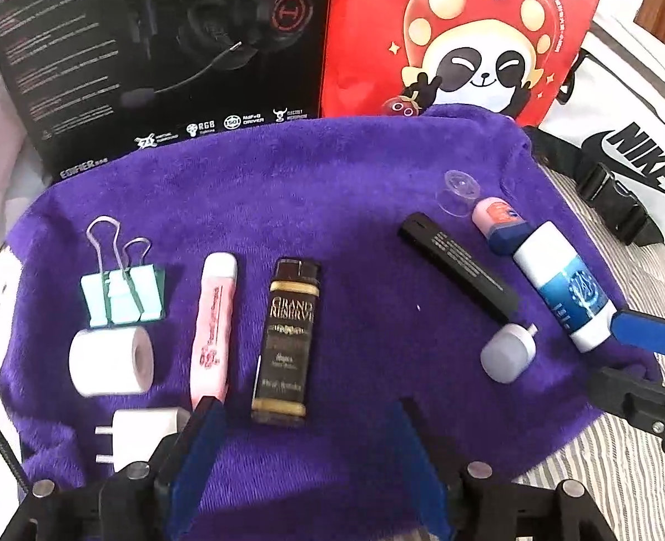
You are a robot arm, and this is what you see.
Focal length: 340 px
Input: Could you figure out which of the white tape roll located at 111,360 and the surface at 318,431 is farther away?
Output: the surface at 318,431
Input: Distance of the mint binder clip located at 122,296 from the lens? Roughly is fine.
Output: 0.14m
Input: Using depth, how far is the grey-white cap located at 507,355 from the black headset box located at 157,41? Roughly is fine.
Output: 0.25m
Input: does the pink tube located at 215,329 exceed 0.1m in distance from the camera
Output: yes
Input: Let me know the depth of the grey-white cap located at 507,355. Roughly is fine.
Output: 0.14m
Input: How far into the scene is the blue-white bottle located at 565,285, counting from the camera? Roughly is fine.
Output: 0.16m
